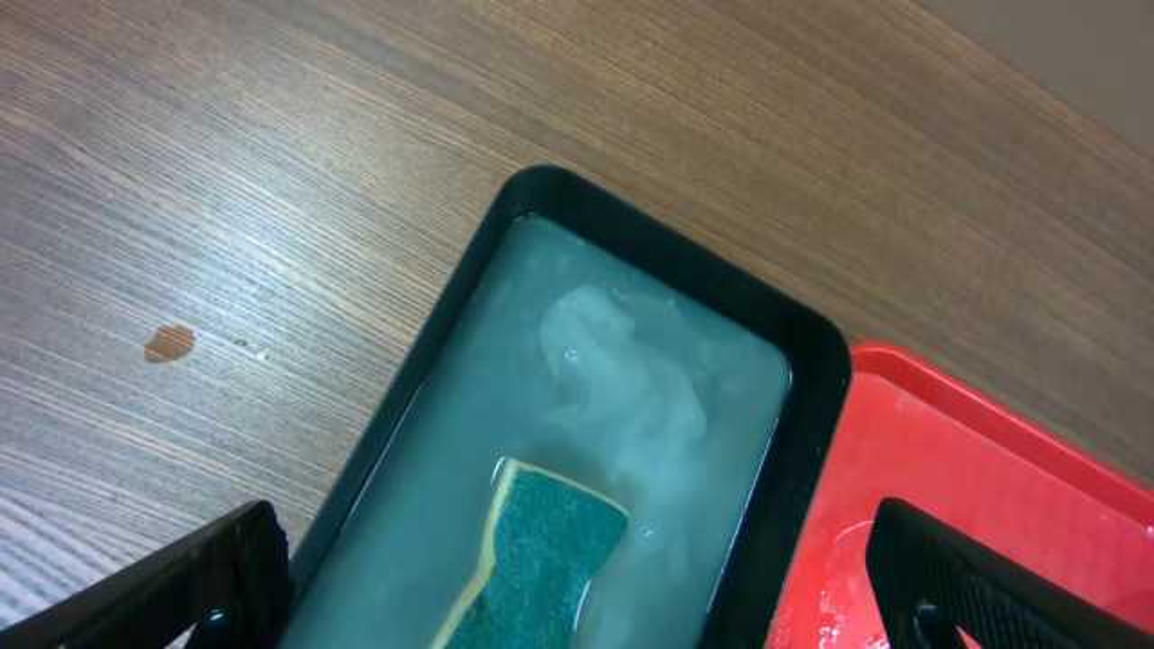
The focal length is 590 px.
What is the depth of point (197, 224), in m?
0.263
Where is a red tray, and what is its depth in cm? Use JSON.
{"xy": [931, 447], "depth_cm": 32.5}
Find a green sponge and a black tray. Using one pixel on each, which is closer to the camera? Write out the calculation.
Green sponge: pixel (554, 525), depth ≈ 24.3 cm
Black tray: pixel (547, 191), depth ≈ 27.5 cm
Comparison: 24.3 < 27.5
Closer to the camera: green sponge
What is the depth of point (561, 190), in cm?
27.3
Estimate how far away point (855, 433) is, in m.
0.316
